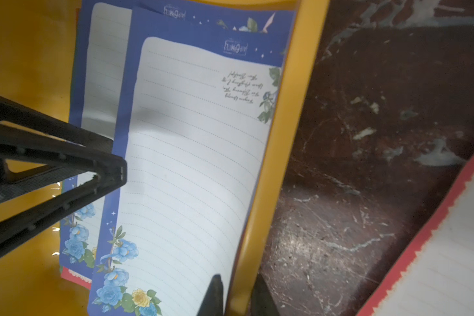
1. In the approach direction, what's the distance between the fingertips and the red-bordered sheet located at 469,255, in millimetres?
19 mm
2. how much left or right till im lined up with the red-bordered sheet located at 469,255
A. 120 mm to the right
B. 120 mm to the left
A
